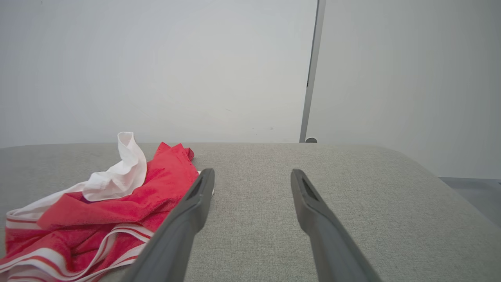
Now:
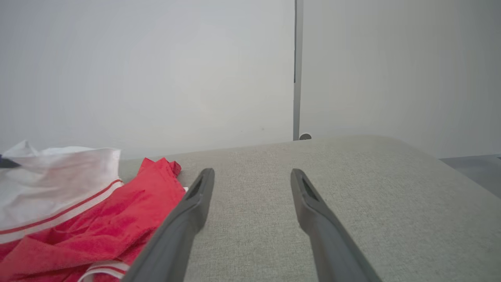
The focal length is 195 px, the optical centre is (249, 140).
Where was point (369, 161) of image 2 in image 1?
[368, 168]
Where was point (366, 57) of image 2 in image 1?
[378, 70]
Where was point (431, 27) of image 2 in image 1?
[446, 48]
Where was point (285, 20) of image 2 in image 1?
[304, 26]
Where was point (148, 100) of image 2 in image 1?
[166, 89]
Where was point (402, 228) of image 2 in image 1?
[389, 229]
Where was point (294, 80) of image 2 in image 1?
[306, 85]
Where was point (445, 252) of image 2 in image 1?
[425, 254]
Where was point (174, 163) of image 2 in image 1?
[189, 149]
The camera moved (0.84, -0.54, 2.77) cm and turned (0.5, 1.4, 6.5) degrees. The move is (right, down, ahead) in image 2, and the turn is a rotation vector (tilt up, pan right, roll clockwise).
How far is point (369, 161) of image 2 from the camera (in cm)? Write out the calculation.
In image 1: (368, 168)
Lens distortion: small
With the camera's turn undone = (368, 168) rotated by (-0.5, -1.4, -6.5) degrees = (364, 156)
Parallax in x = 364 - 369 = -5 px, too small to triangulate
Estimated depth ≈ 33.3 cm
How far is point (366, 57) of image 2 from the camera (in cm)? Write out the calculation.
In image 1: (378, 70)
Lens distortion: small
With the camera's turn undone = (378, 70) rotated by (-0.5, -1.4, -6.5) degrees = (362, 59)
Parallax in x = 362 - 366 = -4 px, too small to triangulate
Estimated depth ≈ 54.8 cm
